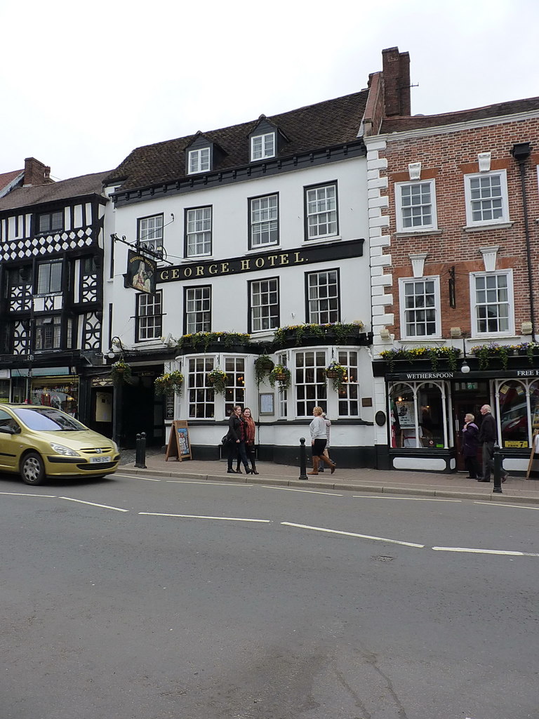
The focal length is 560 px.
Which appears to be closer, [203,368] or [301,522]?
[301,522]

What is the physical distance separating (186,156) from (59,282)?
7.82m

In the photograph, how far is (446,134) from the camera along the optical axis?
55.7 ft

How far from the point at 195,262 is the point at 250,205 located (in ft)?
9.36

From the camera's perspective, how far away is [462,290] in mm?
16375

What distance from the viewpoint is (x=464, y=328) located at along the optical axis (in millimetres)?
16250

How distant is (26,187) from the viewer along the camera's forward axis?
29.0 meters

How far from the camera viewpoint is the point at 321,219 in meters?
18.7

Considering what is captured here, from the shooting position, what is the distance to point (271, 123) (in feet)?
65.5

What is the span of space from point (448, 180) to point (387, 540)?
1288 centimetres

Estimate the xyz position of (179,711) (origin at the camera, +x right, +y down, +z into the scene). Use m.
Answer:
(-0.54, 2.11, 3.36)

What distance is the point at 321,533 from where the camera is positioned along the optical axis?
764cm

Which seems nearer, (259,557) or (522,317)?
(259,557)

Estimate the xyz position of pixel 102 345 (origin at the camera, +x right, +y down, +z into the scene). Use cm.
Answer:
(-675, -58, 2269)

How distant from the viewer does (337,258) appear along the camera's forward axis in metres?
18.1

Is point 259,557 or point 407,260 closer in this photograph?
point 259,557

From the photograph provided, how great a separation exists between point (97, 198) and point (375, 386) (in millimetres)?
14056

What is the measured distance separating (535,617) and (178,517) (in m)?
5.29

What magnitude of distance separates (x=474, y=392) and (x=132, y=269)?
11.4m

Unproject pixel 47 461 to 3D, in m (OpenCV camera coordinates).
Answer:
(-4.56, 2.10, 11.51)

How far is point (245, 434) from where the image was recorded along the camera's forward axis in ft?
50.9

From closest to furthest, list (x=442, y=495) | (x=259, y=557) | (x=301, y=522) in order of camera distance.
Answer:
(x=259, y=557), (x=301, y=522), (x=442, y=495)

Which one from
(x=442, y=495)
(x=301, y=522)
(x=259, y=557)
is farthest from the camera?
(x=442, y=495)
